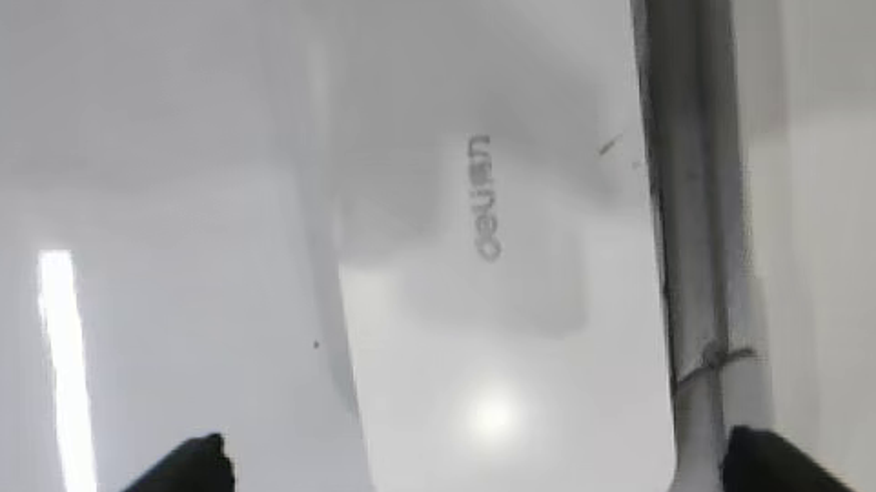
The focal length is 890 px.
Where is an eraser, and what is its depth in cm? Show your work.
Pixel: (496, 265)
Opposite edges: (333, 228), (646, 196)
Apparent span = √((646 - 333)² + (228 - 196)²) = 315 px
Actual span ≈ 6.0 cm
Distance = focal length · actual span / apparent span = 890 · 6.0 / 315 = 17.0 cm
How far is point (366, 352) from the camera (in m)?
0.17
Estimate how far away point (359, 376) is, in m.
0.18
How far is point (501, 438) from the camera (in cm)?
17.5
